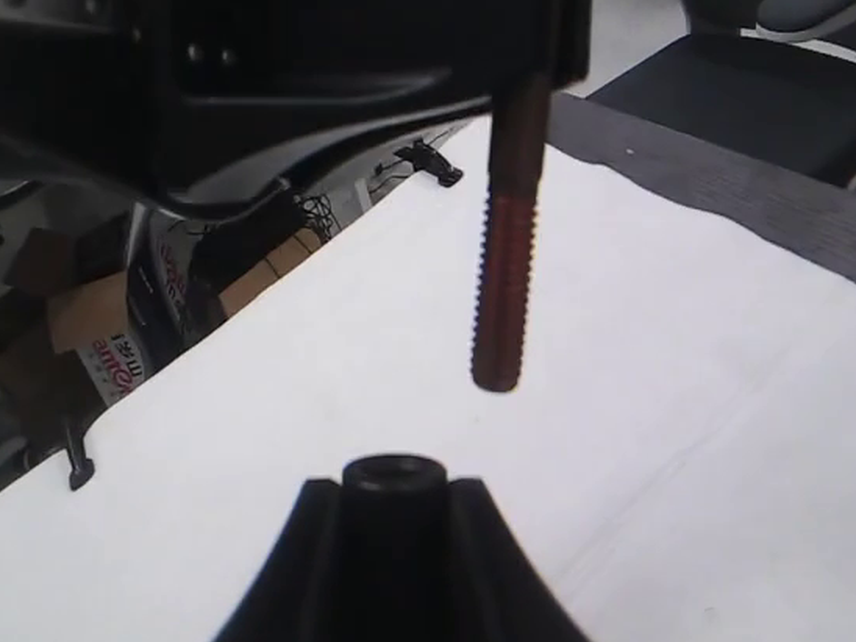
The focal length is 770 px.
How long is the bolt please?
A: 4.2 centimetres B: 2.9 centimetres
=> A
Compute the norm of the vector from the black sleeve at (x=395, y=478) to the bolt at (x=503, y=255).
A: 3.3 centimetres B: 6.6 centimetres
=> A
